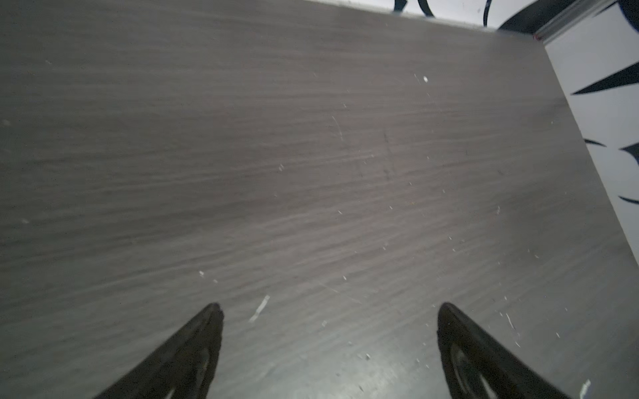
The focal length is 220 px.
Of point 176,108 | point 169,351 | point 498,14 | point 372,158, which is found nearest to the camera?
point 169,351

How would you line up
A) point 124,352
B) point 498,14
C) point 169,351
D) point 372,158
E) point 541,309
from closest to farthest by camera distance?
point 169,351 → point 124,352 → point 372,158 → point 541,309 → point 498,14

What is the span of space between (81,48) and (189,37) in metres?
0.088

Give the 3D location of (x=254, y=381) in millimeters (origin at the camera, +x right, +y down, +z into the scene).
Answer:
(-59, 145, 181)

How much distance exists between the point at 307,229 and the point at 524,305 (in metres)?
0.313

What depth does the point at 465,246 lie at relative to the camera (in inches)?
11.40

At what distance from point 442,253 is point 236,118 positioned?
276 mm

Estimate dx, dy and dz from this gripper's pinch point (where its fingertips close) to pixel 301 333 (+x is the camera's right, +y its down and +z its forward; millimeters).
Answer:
(-23, 69, 106)

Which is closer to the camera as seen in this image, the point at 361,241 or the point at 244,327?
the point at 244,327

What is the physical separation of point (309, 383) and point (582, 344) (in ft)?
1.332

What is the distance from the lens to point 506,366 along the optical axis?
62 millimetres

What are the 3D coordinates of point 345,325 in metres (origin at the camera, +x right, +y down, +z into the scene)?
(0.017, 0.121, 0.215)

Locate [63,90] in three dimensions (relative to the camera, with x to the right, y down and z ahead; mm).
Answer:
(-219, -77, 184)

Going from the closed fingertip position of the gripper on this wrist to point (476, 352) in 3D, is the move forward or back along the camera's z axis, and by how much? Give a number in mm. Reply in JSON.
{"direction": "back", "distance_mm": 23}

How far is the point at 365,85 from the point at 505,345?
1.159 feet

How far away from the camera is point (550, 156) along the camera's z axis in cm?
40.9

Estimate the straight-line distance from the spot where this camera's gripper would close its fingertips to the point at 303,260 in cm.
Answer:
12.4

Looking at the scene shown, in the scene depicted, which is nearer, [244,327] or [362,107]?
[244,327]

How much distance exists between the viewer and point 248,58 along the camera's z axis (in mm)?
249

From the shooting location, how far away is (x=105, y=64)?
0.199 metres

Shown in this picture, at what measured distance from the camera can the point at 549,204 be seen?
0.373 m

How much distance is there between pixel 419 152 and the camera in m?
0.301

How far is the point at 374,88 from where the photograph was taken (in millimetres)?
302

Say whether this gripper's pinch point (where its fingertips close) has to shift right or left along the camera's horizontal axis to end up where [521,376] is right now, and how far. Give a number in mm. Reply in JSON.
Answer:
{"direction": "right", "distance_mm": 53}

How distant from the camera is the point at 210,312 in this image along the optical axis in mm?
88

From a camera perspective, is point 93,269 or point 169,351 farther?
point 93,269

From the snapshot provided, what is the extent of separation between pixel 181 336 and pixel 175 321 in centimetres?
13.4
